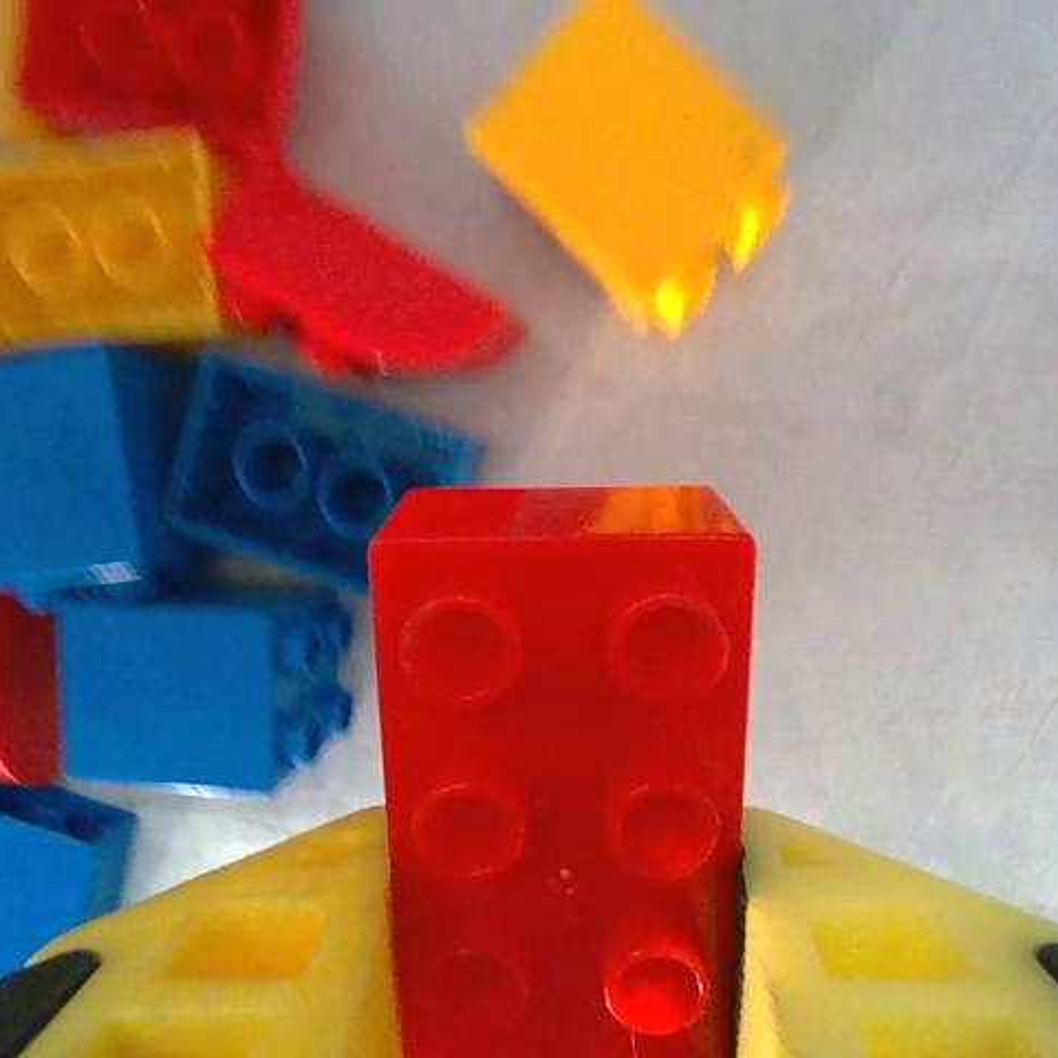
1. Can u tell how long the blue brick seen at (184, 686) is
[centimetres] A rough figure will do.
5 cm
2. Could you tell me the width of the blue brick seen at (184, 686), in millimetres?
32 mm
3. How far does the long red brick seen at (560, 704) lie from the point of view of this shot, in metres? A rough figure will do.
0.07 m
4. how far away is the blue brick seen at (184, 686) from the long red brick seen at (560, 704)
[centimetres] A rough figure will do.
10 cm
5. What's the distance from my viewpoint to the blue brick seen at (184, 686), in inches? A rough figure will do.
6 in
